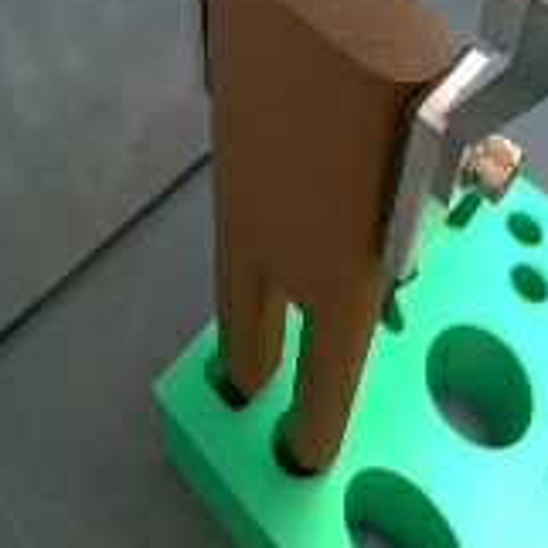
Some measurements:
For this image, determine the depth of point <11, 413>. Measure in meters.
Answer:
0.295
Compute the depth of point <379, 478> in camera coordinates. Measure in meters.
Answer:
0.245
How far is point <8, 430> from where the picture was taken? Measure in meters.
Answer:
0.291
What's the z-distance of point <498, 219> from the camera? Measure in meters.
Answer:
0.316
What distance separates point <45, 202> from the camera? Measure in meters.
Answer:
0.328
